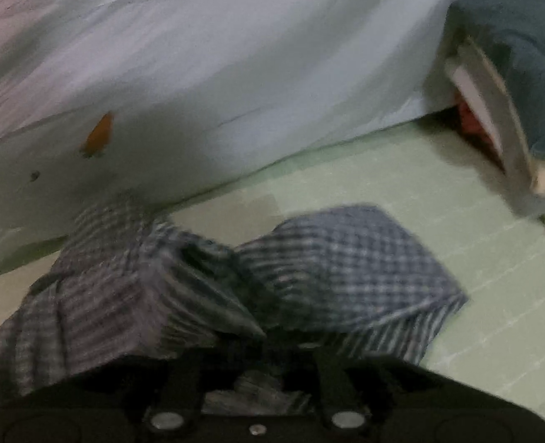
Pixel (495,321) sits 7.9 inches from the camera.
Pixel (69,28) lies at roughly 8.9 inches from the camera.
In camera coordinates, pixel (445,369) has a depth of 7.3 inches.
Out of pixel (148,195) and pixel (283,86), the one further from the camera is pixel (148,195).
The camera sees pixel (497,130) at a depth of 11.7 inches.
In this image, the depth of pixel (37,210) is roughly 15.3 inches.
